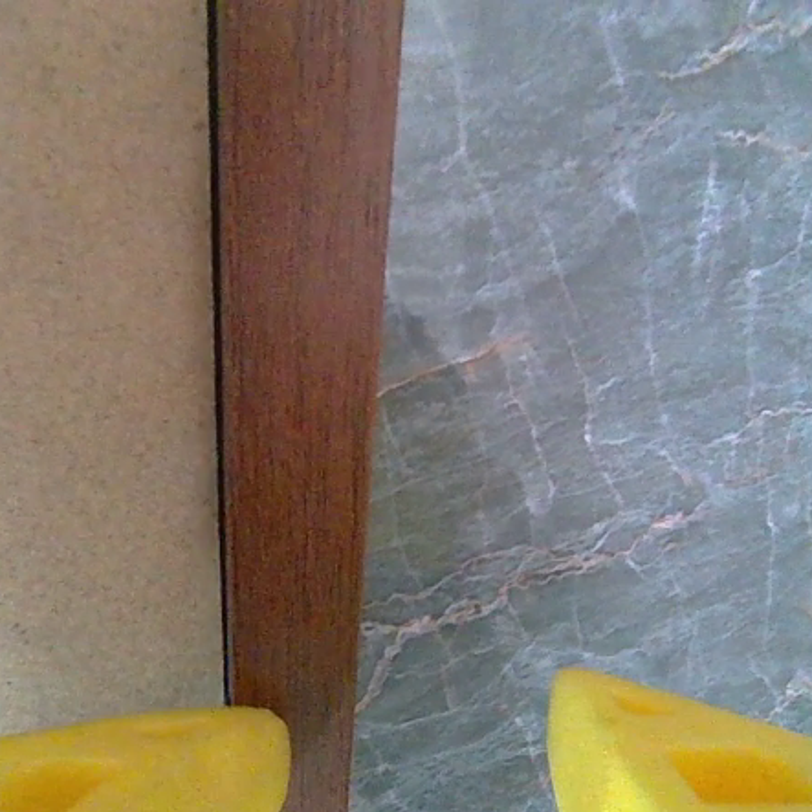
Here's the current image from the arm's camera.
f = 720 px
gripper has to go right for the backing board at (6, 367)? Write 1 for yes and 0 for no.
0
